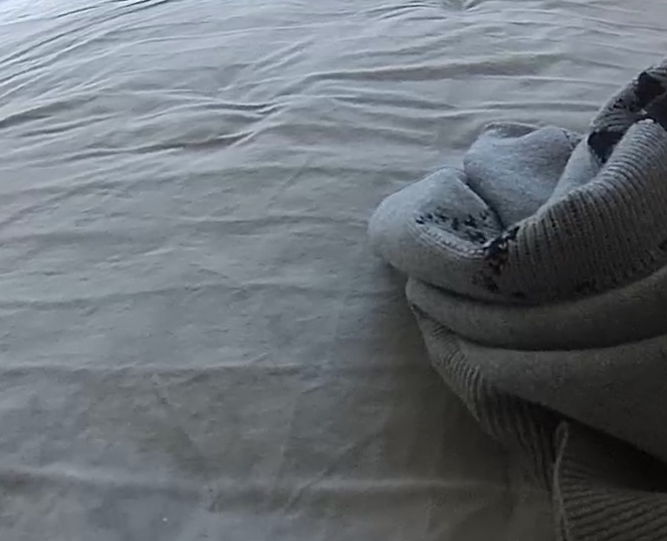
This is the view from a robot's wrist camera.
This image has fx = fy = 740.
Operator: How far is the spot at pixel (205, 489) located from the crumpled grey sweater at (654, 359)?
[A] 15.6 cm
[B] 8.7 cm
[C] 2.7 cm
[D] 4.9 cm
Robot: A
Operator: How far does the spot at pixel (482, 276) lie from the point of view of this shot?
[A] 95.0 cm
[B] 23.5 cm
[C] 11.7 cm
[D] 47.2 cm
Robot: B
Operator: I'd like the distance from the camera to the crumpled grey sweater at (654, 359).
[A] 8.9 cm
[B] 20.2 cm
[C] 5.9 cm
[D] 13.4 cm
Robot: B
